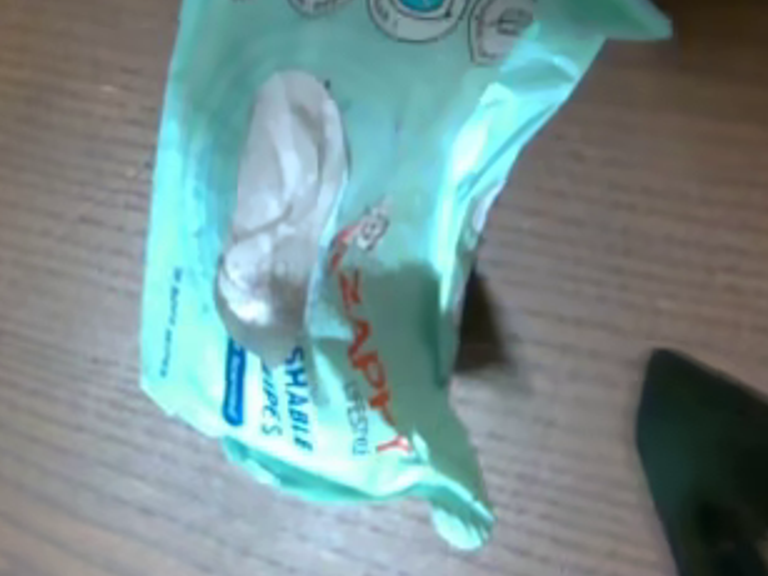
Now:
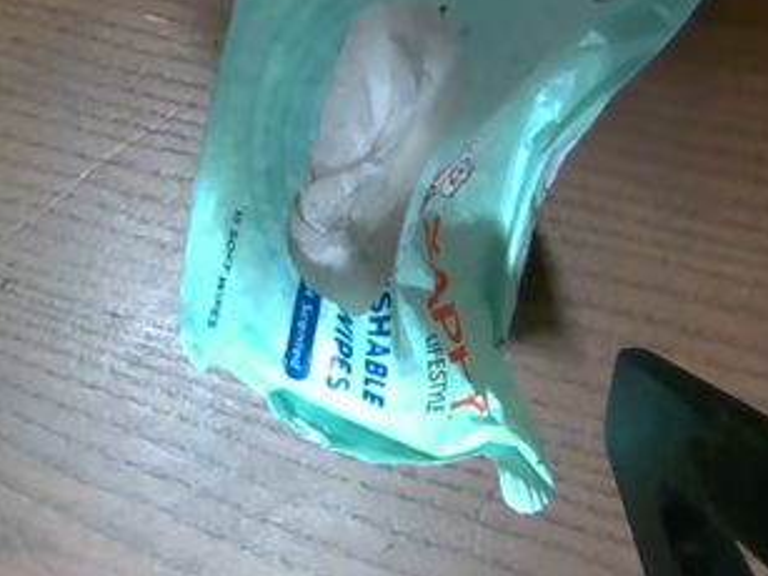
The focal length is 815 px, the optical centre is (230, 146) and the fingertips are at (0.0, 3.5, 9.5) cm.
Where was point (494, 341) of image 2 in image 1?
[434, 381]
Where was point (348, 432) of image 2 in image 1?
[294, 473]
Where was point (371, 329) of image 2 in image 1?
[288, 381]
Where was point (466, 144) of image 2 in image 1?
[371, 202]
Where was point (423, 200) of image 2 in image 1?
[332, 258]
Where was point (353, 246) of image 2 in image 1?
[277, 301]
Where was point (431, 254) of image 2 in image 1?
[349, 305]
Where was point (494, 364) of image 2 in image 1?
[431, 404]
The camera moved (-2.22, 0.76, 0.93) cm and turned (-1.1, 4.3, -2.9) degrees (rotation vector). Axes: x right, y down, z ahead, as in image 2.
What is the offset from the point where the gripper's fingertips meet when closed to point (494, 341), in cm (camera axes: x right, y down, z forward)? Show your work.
Same point in image 1: (434, 381)
Lens distortion: small
Corrected for the turn = (434, 381) rotated by (1.1, -4.3, 2.9) degrees = (358, 369)
Shift in x = 358 − 494 = -136 px
Pixels from centre = 358 − 230 = 128 px
Depth = (focal length × move right − pixels from centre × move ahead) ÷ shift = (815 × (-2.22) − 128 × 0.93) ÷ (-136) = (-1809.3 − 119.04) ÷ (-136) = -1928.34 ÷ (-136) = 14.2 cm
Right of the camera = (x − centre x) × depth ÷ focal length = (494 − 230) × 14.2 ÷ 815 = 4.6 cm
Down from the camera = (y − centre y) × depth ÷ focal length = (341 − 146) × 14.2 ÷ 815 = 3.4 cm
Offset = (right, down, depth) − fingertips = (4.6, 3.4, 14.2) − (0.0, 3.5, 9.5) = (4.6, -0.1, 4.7) cm
Between the fingers? no
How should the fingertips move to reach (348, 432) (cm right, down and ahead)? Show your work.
Same point in image 1: (294, 473)
Lens distortion: small
Corrected for the turn = (294, 473) rotated by (1.1, -4.3, 2.9) degrees = (216, 455)
Shift in x = 216 − 348 = -132 px
Pixels from centre = 216 − 230 = -14 px
Depth = (focal length × move right − pixels from centre × move ahead) ÷ shift = (815 × (-2.22) − (-14) × 0.93) ÷ (-132) = (-1809.3 − (-13.02)) ÷ (-132) = -1796.28 ÷ (-132) = 13.6 cm
Right of the camera = (x − centre x) × depth ÷ focal length = (348 − 230) × 13.6 ÷ 815 = 2.0 cm
Down from the camera = (y − centre y) × depth ÷ focal length = (432 − 146) × 13.6 ÷ 815 = 4.8 cm
Offset = (right, down, depth) − fingertips = (2.0, 4.8, 13.6) − (0.0, 3.5, 9.5) = (2.0, 1.3, 4.1) cm
Between the fingers? no
